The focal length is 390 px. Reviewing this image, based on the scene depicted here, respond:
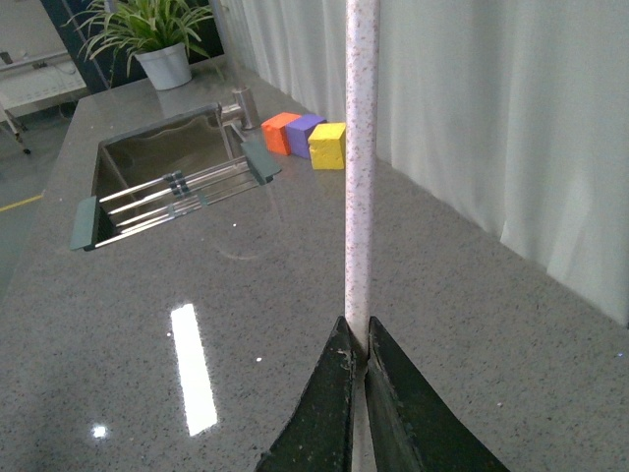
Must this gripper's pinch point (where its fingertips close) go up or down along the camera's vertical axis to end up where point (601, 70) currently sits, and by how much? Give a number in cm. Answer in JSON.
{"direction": "up", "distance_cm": 15.3}

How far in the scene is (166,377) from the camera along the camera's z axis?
1.370ft

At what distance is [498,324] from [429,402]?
1.185 feet

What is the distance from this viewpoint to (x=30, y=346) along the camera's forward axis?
0.50m

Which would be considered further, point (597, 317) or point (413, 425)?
point (597, 317)

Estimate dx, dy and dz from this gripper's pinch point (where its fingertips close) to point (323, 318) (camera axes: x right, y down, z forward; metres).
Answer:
(0.002, 0.064, 0.339)

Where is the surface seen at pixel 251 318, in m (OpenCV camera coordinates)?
(-0.076, 0.092, 0.463)

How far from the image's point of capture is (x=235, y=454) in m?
0.34

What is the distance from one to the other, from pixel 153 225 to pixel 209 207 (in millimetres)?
105

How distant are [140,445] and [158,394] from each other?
52mm

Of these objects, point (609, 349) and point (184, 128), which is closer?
point (609, 349)

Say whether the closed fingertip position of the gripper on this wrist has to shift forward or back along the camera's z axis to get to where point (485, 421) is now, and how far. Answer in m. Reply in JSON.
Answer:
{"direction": "forward", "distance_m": 0.215}

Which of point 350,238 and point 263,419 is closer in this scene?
point 350,238

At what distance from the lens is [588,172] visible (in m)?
0.35

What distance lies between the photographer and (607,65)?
29.2 cm

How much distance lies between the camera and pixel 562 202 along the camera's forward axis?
39.2 centimetres

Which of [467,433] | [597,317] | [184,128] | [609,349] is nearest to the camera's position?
[467,433]

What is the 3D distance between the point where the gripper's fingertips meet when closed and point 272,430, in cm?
28.9

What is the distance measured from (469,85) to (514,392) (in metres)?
0.33

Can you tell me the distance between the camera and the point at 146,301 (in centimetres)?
52.9

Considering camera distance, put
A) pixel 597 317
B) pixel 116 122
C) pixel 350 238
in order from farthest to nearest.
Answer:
pixel 116 122
pixel 597 317
pixel 350 238

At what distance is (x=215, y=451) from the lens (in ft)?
1.12

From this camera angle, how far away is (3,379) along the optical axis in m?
0.47

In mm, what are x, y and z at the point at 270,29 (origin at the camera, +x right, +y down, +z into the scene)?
(-114, -541, 998)

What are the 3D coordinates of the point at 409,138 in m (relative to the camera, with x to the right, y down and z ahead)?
(0.143, -0.156, 0.595)

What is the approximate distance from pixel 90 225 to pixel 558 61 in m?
0.75

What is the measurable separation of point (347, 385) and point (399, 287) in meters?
0.39
